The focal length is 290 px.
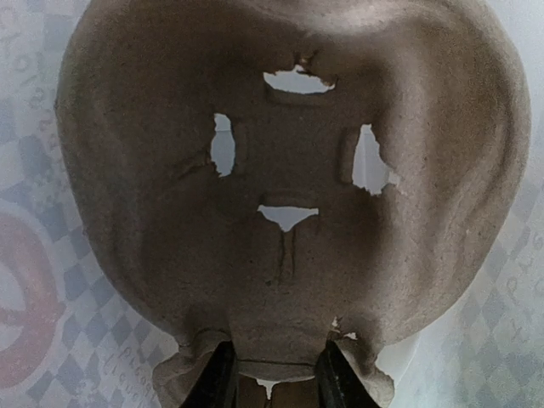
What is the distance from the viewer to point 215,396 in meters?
0.06

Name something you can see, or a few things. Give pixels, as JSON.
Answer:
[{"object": "brown pulp cup carrier", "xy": [289, 170]}]

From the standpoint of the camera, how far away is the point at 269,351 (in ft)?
0.25

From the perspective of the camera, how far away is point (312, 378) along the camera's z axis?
0.08 meters

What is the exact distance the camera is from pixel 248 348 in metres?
0.08

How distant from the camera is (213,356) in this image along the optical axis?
0.08 metres

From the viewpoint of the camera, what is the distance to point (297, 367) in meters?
0.08

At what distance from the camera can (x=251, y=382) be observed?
80 mm

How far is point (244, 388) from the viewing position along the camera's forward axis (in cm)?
7.7
